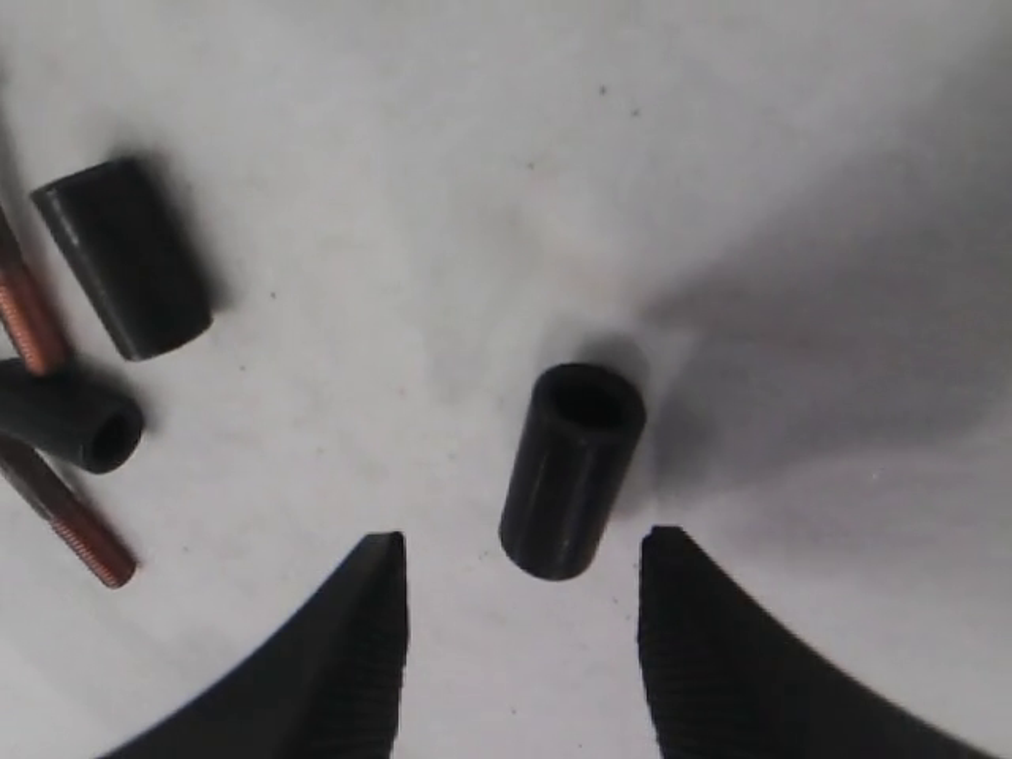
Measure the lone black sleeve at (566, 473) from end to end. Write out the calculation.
Physical size ~ 3.7 cm
Edge pixels: (533, 574), (602, 366)
Size in the image = sqrt((602 - 533)**2 + (574 - 366)**2) = 219 px
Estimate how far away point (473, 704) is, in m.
0.19
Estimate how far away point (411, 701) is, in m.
0.20
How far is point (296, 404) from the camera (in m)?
0.16
